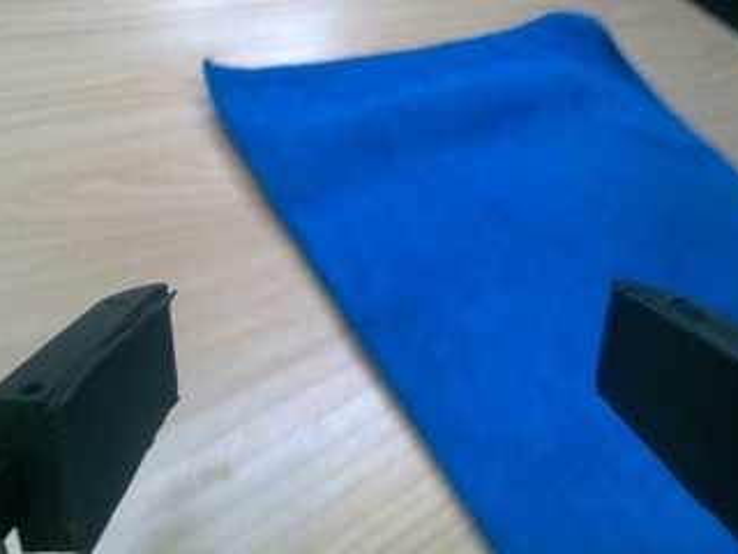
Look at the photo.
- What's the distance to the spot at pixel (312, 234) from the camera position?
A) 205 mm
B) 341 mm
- A)
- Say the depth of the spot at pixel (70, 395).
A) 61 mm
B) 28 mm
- A)
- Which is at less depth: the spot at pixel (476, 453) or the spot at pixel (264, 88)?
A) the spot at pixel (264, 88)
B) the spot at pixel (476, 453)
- B)
